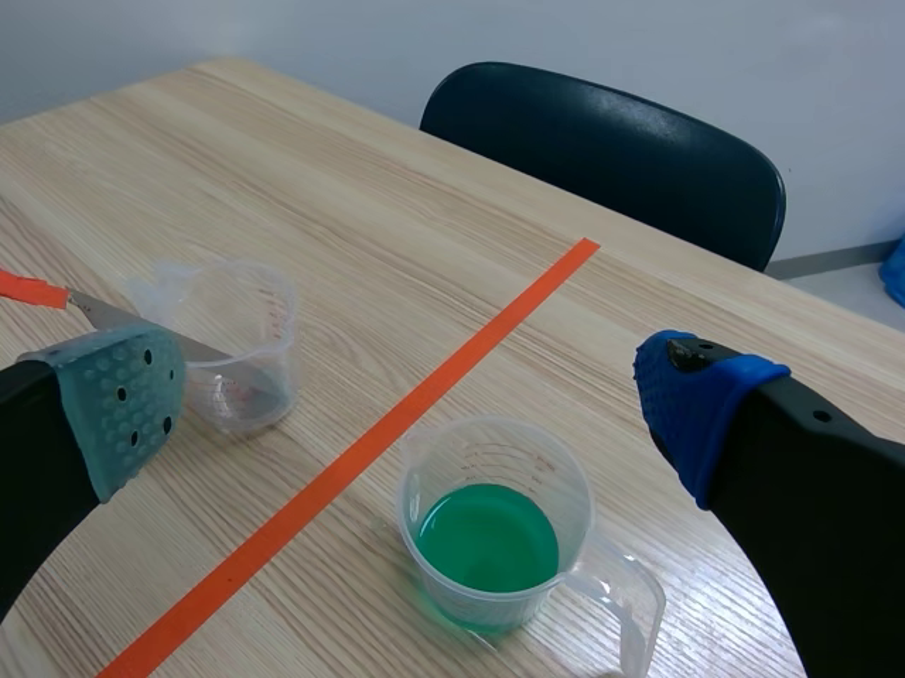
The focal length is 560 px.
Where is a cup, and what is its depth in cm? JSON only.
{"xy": [482, 451], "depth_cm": 30.4}
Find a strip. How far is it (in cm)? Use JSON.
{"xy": [252, 554], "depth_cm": 32.5}
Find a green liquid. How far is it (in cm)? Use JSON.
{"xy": [485, 536], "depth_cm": 30.7}
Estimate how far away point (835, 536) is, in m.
0.070
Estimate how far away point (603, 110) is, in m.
0.616
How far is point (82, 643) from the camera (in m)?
0.291
